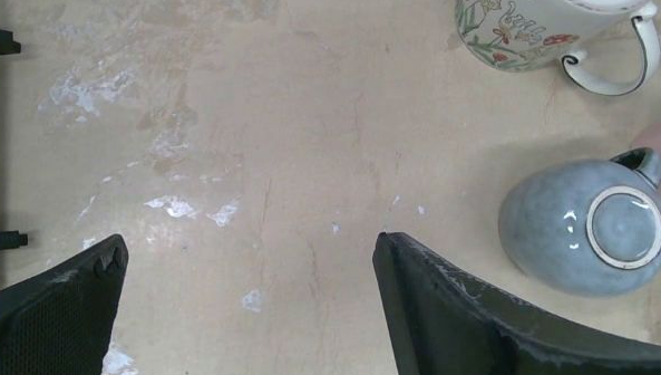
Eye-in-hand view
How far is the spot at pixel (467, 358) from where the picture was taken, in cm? It's about 9.6 cm away.
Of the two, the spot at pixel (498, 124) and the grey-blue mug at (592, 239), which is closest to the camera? The grey-blue mug at (592, 239) sits closer.
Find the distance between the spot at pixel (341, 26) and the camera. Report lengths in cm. The camera is 40.0 cm from the spot at pixel (341, 26).
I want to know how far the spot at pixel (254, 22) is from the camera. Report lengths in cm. 38.9 cm.
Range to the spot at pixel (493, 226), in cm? Somewhere near 40.4 cm.
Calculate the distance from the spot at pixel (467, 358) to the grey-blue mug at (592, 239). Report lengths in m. Approximately 0.265 m.
